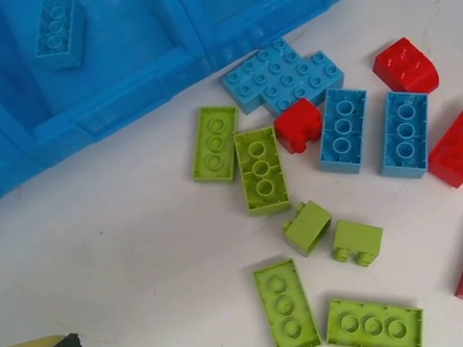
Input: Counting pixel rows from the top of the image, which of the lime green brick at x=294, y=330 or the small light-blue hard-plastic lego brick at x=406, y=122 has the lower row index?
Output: the small light-blue hard-plastic lego brick
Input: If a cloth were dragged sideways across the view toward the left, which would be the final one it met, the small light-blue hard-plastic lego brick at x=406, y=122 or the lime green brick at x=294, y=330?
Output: the lime green brick
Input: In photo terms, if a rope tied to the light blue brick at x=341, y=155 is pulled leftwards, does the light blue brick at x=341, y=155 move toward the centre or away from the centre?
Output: toward the centre
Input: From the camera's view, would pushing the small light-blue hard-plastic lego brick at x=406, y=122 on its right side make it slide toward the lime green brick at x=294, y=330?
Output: yes
